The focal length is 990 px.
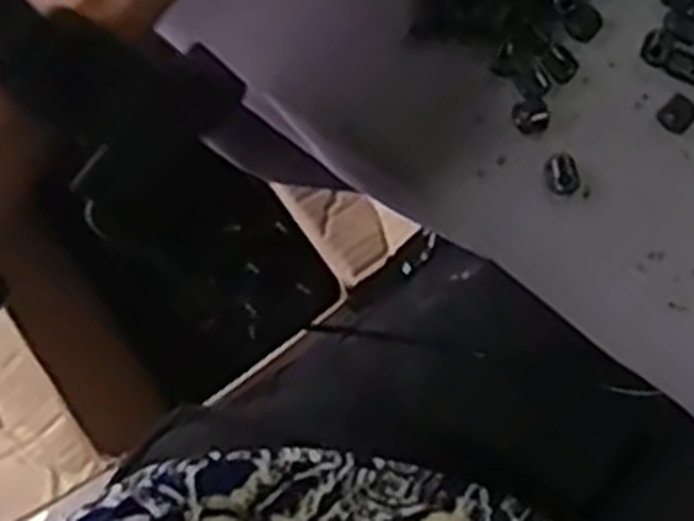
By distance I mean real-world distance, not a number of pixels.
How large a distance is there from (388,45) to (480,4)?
4.3cm

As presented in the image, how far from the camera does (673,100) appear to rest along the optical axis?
0.398m

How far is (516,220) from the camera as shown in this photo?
404 millimetres

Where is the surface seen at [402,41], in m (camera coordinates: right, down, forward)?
(0.024, -0.094, 0.425)

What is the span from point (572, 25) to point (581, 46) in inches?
0.40

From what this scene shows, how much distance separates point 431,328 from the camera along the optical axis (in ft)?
1.704

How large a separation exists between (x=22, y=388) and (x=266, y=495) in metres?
0.373

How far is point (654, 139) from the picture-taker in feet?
1.310

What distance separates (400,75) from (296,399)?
0.188 m

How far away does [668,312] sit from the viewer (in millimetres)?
387

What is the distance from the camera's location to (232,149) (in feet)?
1.958

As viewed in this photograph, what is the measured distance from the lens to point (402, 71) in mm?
424

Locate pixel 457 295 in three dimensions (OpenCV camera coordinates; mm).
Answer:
(59, 18, 530)

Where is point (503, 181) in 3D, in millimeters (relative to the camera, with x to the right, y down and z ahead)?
(65, -33, 408)

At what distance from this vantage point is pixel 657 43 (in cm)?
40.0

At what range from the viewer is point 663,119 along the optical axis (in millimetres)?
399

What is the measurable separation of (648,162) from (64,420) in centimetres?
49.0
